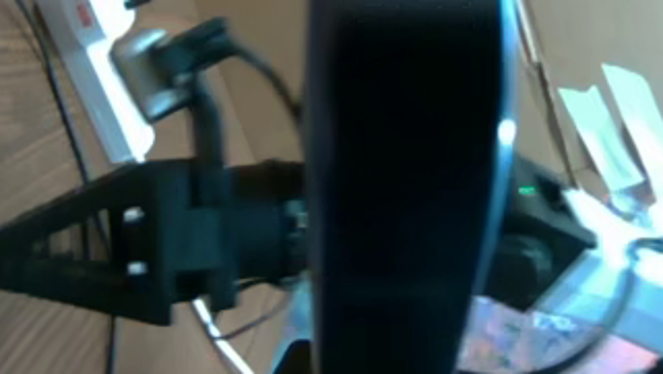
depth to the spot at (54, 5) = 20.4 in
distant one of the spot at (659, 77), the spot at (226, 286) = the spot at (659, 77)
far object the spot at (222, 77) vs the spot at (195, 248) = the spot at (222, 77)
